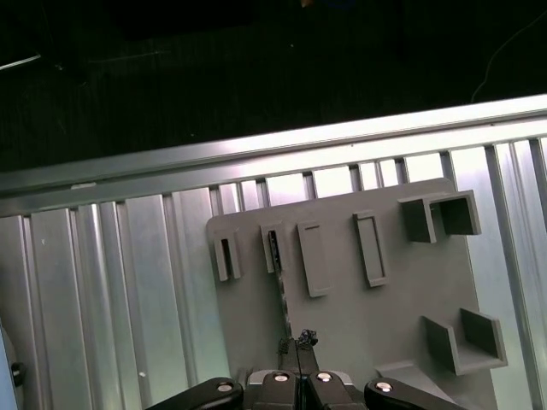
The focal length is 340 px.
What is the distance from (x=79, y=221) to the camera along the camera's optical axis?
0.281 metres

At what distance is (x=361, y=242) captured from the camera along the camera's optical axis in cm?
26.6

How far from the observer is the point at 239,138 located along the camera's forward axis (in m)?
0.285

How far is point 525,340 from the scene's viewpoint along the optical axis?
280 millimetres

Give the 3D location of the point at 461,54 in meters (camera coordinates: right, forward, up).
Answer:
(0.642, 1.139, 0.529)

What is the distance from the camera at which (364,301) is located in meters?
0.274

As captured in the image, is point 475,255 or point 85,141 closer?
point 475,255

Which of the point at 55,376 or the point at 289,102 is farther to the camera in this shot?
the point at 289,102

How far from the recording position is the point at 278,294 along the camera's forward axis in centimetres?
27.4

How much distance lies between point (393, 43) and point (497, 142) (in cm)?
100.5

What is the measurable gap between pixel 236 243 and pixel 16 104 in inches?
48.48

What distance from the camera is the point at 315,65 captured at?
1123 mm

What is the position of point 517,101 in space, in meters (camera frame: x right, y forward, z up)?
(0.212, 0.289, 0.094)

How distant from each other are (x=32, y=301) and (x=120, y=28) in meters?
1.090

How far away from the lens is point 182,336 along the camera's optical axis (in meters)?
0.276

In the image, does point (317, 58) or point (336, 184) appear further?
point (317, 58)

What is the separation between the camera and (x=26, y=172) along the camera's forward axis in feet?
0.918

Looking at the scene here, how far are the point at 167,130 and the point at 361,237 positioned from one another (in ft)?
3.191

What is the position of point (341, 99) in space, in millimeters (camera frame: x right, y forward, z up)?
(228, 1116, 364)

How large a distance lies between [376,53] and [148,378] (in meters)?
1.173

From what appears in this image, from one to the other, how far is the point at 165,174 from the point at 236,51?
970mm
